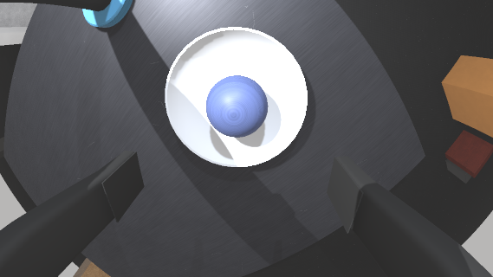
[request] Distance, please: fingertips to the ball. Use a full sentence.
[reply] From the end effector fingertips to the ball it is 3.9 inches.
[request] Tell me which way, left or right, the TCP should go for the bowl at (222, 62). Use a full sentence.
[reply] For alignment with the bowl, the direction of travel is left.
[request] Side of the spot at (255, 186) with respect to the end effector: left or right? Use a full sentence.
[reply] Relative to the gripper, the spot at (255, 186) is on the right.
[request] How far does the hand have to reach forward to get level with the spot at (347, 77)? Use a full sentence.
[reply] Looking down the gripper's axis, the fingertips are behind the spot at (347, 77) by 6.4 inches.
[request] Right or left: which way to slide the gripper toward the spot at (347, 77)? Use a full sentence.
[reply] Aligning the TCP with the spot at (347, 77) requires a shift to the right.
[request] How much more forward travel do the fingers need to be level with the bowl? Use a full sentence.
[reply] Looking down the gripper's axis, the fingertips are behind the bowl by 6.4 inches.
[request] How far forward along the gripper's axis does the spot at (255, 186) sit relative to the gripper's fingertips? Use a full sentence.
[reply] Measured along the approach axis, the fingertips are short of the spot at (255, 186) by 6.6 inches.
[request] Is the gripper lined up with the spot at (306, 122) to within 2 inches? True or false?
[reply] False.
